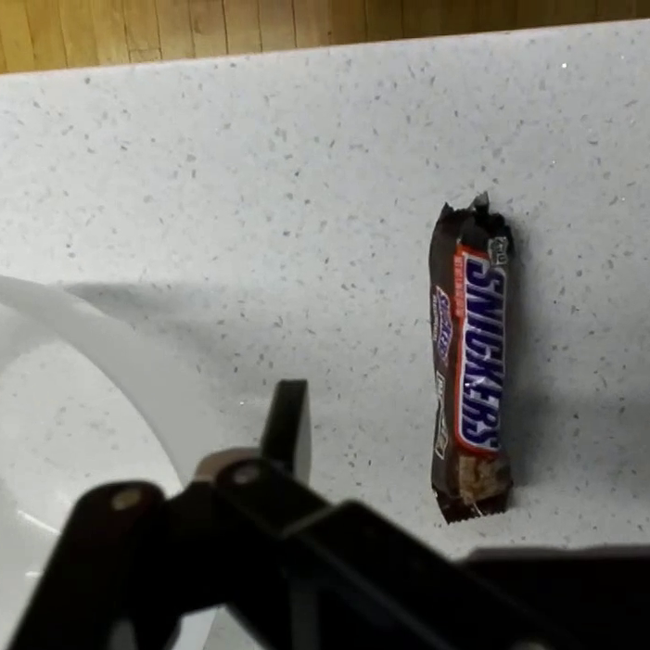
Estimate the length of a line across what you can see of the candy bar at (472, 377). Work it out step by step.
True size ≈ 13.3 cm
Edge pixels: (472, 202), (472, 517)
Size in pixels = 517 − 202 = 315 px
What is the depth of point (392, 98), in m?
0.267
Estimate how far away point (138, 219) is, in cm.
29.7
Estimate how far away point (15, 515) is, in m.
0.345
